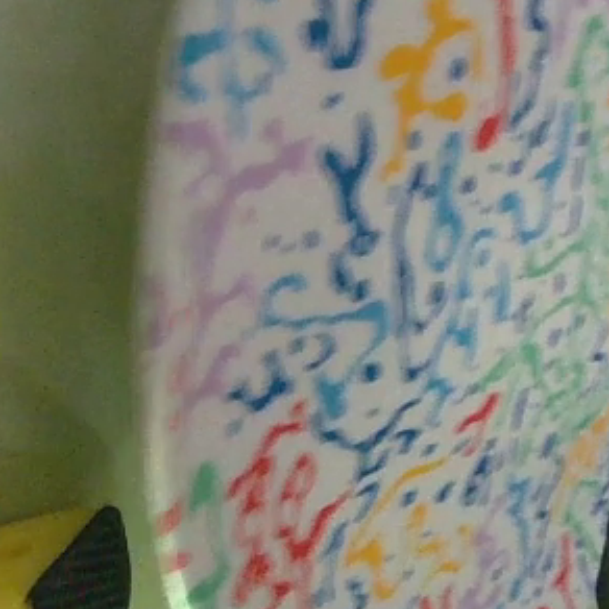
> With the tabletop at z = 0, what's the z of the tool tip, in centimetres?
The tips are 2.1 cm up.
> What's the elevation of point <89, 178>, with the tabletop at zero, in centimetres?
It's 0.0 cm up.
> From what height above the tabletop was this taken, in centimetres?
The camera is at 6.9 cm.
